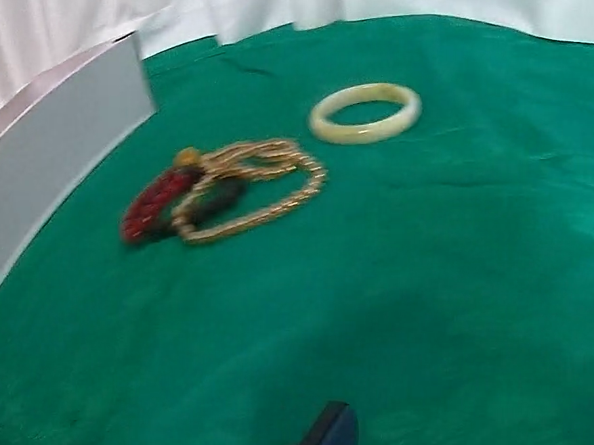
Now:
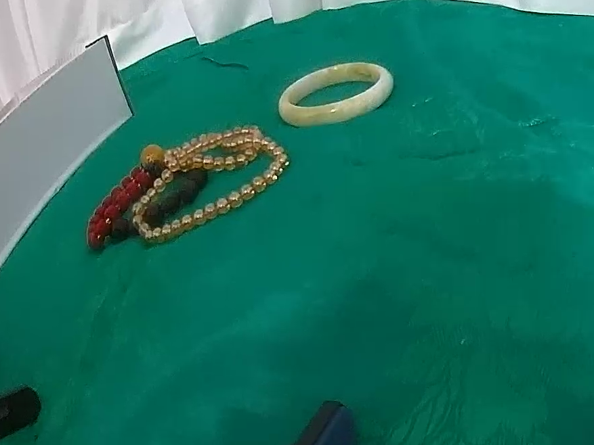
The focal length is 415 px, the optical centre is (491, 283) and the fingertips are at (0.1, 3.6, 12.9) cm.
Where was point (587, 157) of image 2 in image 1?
out of view
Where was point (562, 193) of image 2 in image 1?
[570, 225]
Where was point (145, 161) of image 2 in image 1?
[182, 164]
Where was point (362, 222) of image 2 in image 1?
[402, 243]
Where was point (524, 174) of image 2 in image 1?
[538, 205]
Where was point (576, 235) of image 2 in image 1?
[580, 262]
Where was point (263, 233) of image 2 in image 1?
[305, 245]
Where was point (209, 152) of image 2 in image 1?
[246, 161]
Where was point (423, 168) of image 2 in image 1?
[453, 196]
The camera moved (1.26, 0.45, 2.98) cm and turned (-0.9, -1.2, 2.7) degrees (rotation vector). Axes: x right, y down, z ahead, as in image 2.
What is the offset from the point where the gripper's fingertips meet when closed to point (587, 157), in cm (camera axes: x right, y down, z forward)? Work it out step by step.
Same point in image 1: out of view, so can't triangulate
Depth ≈ 19.7 cm
Right of the camera ≈ 4.8 cm
Down from the camera ≈ -6.3 cm
Offset = (right, down, depth) - fingertips = (4.8, -6.3, 19.7) - (0.1, 3.6, 12.9) = (4.7, -9.9, 6.8) cm
Between the fingers? no
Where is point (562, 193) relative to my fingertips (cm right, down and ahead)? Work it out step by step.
Same point in image 1: (570, 225)
Lens distortion: small
Corrected for the turn = (570, 225) rotated by (0.9, 1.2, -2.7) degrees = (576, 214)
Parallax in y = 214 - 193 = 21 px
Pixels from centre = 214 - 283 = -69 px
Depth = (focal length * move down - pixels from centre * move ahead) / parallax = (415 * 0.45 - (-69) * 2.98) / 21 = (186.75 - (-205.62)) / 21 = 392.37 / 21 = 18.7 cm
Right of the camera ≈ 3.3 cm
Down from the camera ≈ -4.2 cm
Offset = (right, down, depth) - fingertips = (3.3, -4.2, 18.7) - (0.1, 3.6, 12.9) = (3.2, -7.8, 5.8) cm
Between the fingers? no
